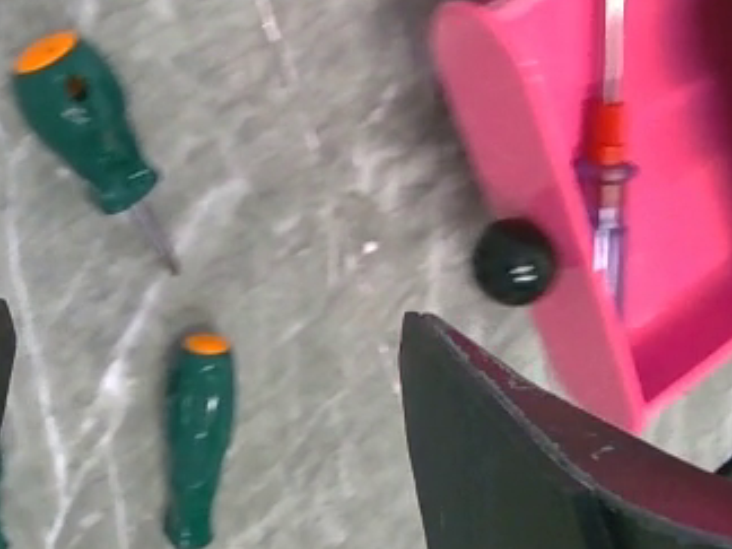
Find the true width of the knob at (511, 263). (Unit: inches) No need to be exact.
Around 1 in across.

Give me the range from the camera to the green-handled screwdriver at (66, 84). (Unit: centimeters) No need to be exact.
Its depth is about 27 cm.

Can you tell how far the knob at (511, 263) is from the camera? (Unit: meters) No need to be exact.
0.29 m or so.

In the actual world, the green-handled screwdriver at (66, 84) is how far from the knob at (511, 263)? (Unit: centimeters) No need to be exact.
Around 16 cm, point to point.

